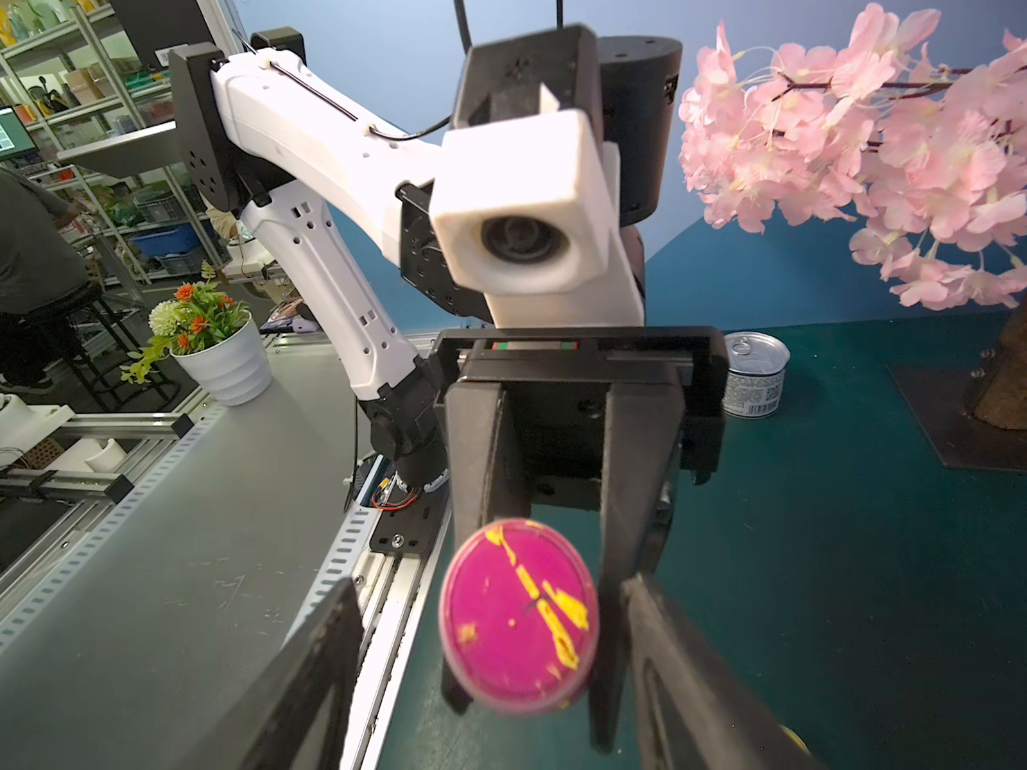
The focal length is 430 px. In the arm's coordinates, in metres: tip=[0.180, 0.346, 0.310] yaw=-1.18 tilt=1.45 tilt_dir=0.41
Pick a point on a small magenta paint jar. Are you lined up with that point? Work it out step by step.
Small magenta paint jar: at (519, 600)
Going straight down, the gripper lands at: (487, 606)
Gap right in the image: about 0.008 m
Gap up in the image: about -0.002 m
Image right, in the arm's axes = (cos(yaw), sin(yaw)) = (cos(-1.18), sin(-1.18)) = (0.381, -0.925)
Image up, in the arm's axes = (-sin(yaw), cos(yaw)) = (0.925, 0.381)
Move = gap right * image right + gap up * image up = 0.008 * (0.381, -0.925) + (-0.002) * (0.925, 0.381) = (0.001, -0.008) m
Target = tip + move = (0.180, 0.346) + (0.001, -0.008) = (0.181, 0.338) m
Length of the move = sqrt(0.001^2 + (-0.008)^2) = 0.008 m
Lined up (within 0.02 m)? 0.008 < 0.02, so yes
